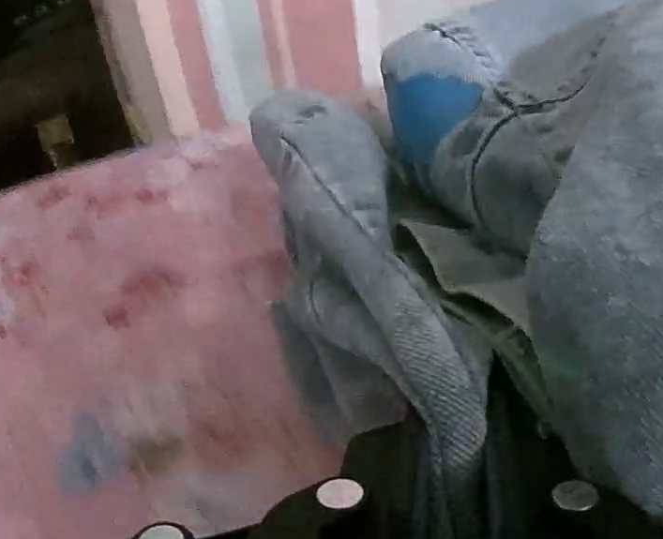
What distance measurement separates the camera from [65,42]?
50.7cm

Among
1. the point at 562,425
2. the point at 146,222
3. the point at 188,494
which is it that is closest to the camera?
the point at 562,425

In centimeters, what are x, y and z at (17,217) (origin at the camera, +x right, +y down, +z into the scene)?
(-26.3, -3.9, 42.7)

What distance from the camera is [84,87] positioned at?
559 mm

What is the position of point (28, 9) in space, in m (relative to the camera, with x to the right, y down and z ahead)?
(-0.309, -0.240, 0.470)

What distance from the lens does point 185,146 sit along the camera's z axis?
455mm

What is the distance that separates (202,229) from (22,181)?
0.405 metres

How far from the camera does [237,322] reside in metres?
0.295

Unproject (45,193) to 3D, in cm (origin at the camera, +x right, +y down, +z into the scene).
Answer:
(-24.7, -6.0, 44.8)

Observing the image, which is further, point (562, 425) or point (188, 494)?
point (188, 494)

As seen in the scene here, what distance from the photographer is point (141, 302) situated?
321 millimetres

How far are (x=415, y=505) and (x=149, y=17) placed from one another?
34.63 inches

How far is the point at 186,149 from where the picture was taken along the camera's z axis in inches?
17.68

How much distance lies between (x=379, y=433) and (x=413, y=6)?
899 mm

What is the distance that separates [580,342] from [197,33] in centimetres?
87.6

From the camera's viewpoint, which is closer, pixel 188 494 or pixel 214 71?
pixel 188 494

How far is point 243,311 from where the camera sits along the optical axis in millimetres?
300

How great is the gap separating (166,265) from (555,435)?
0.290 metres

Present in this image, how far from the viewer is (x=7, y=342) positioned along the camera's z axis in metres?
0.318

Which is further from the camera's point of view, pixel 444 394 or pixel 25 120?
pixel 25 120

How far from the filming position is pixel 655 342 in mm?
71

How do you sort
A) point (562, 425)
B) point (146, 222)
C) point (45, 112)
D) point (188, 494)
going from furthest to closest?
point (45, 112), point (146, 222), point (188, 494), point (562, 425)
